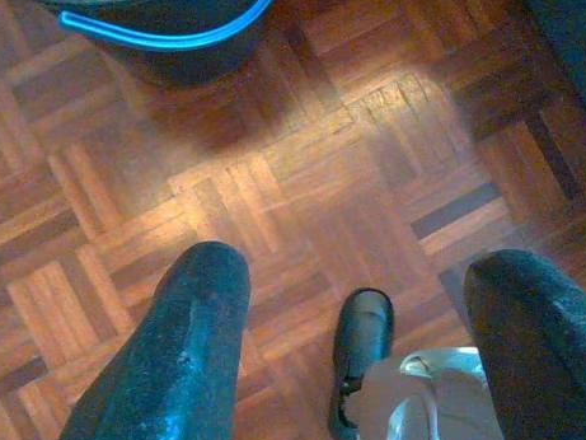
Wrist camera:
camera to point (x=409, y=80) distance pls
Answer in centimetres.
66.9 cm.

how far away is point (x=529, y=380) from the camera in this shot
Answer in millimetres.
75 mm.

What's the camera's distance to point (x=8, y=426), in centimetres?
66.4 cm.

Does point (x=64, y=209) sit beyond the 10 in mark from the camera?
Yes.

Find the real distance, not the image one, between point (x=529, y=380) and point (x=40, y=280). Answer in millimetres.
705 mm.

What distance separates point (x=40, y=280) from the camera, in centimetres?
67.7 cm.

